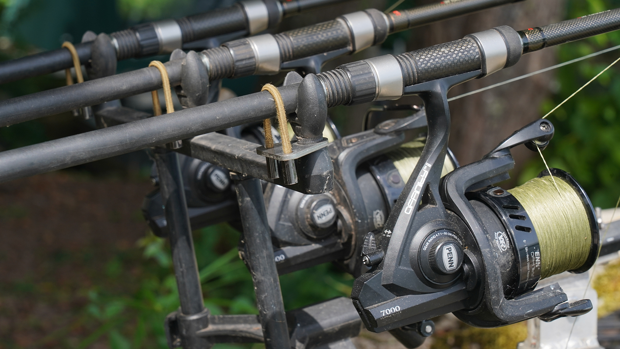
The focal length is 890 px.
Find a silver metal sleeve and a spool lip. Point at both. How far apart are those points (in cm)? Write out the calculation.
Silver metal sleeve: pixel (491, 50), depth ≈ 56.2 cm
Spool lip: pixel (588, 212), depth ≈ 60.9 cm
Gap in the image plane ≈ 12.8 cm
Depth gap = 60.9 - 56.2 = 4.7 cm
Distance = √(gap in the image plane² + depth gap²) = √(12.8² + 4.7²) = 13.6 cm
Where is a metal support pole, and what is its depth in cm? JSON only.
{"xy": [179, 231], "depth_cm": 66.6}
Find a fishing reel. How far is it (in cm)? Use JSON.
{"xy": [469, 238], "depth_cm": 56.9}
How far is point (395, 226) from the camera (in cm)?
56.1
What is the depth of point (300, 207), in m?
0.652
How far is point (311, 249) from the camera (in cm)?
65.6
